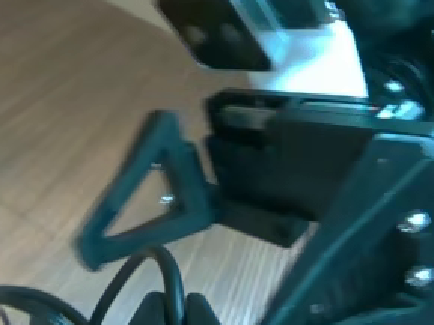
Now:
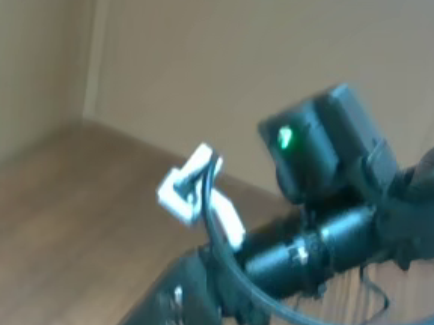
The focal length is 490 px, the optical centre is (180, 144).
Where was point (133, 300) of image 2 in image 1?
[74, 171]
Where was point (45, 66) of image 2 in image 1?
out of view
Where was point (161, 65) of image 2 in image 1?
out of view
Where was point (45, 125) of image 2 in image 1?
out of view
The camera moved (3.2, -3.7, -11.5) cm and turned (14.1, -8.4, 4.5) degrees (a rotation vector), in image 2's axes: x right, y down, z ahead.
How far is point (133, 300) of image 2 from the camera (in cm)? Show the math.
In image 1: (74, 171)
Lens distortion: small
Without the rotation = (74, 171) rotated by (-14.1, 8.4, -4.5) degrees = (152, 300)
Disparity in x = 152 - 133 = 19 px
Pixels from centre = 152 - 180 = -28 px
Depth = (focal length * move right - pixels from centre * move ahead) / disparity = (490 * 3.2 - (-28) * (-11.5)) / 19 = (1568 - 322) / 19 = 1246 / 19 = 65.6 cm
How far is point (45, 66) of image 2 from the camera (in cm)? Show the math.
In image 1: out of view, so can't triangulate
Depth ~ 89.9 cm
